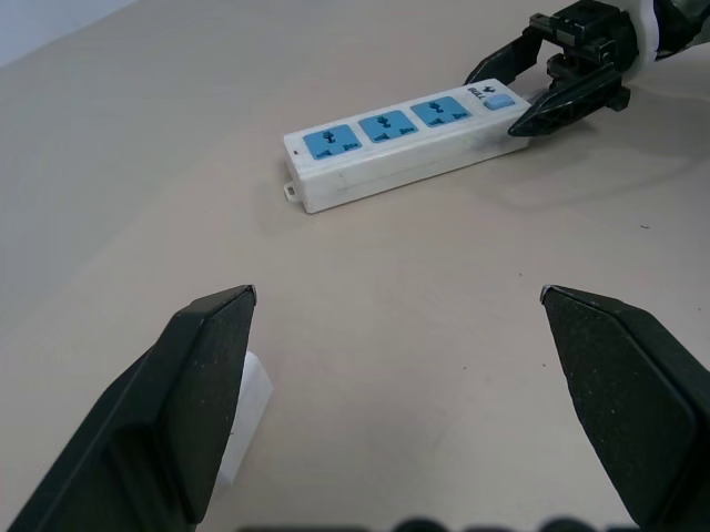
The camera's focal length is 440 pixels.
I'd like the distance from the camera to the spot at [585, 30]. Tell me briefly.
Depth: 27.5 centimeters.

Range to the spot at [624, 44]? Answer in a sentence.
Its depth is about 27.7 centimeters.

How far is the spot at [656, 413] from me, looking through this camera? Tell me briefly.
Estimated at 6.4 centimeters.

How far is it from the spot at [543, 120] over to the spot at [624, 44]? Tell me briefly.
Best guess: 7.0 centimeters.

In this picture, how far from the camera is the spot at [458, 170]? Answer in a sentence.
It's about 32.0 centimeters away.

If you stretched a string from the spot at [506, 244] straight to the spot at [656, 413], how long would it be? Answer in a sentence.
I get 21.5 centimeters.

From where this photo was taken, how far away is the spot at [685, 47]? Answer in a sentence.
I'd estimate 29.3 centimeters.

